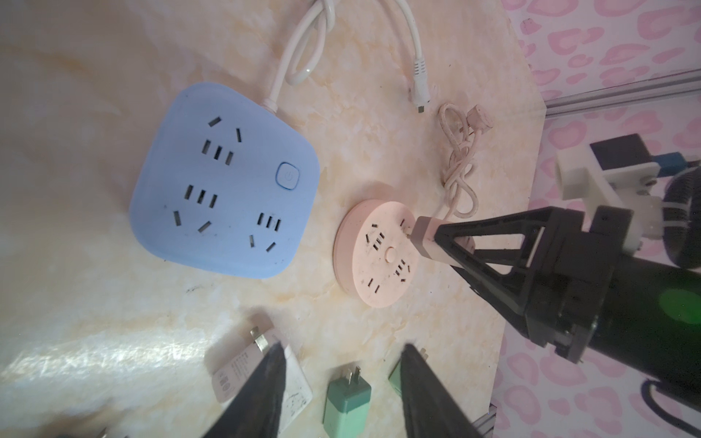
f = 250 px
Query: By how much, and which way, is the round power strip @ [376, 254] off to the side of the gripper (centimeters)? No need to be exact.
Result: 3 centimeters right or so.
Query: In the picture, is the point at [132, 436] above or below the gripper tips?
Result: In the picture, the point at [132, 436] is below the gripper tips.
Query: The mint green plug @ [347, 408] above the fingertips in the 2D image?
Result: No.
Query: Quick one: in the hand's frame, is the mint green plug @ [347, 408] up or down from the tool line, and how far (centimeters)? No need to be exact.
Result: Go 16 centimeters down.
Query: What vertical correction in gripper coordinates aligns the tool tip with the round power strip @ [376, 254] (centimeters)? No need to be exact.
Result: Go 4 centimeters down.
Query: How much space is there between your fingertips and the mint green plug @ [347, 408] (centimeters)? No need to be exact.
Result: Estimated at 18 centimeters.
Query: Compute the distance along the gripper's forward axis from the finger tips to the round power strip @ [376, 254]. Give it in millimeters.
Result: The round power strip @ [376, 254]: 129 millimeters.
